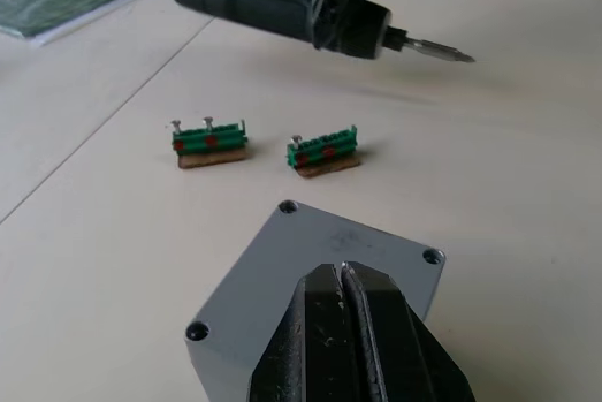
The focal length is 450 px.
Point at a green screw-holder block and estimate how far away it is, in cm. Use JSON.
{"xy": [330, 146], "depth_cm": 28.4}
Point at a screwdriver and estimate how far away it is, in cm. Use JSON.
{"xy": [333, 17], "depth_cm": 28.3}
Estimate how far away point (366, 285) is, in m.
0.077
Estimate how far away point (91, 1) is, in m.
0.395
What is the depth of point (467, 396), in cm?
6.2
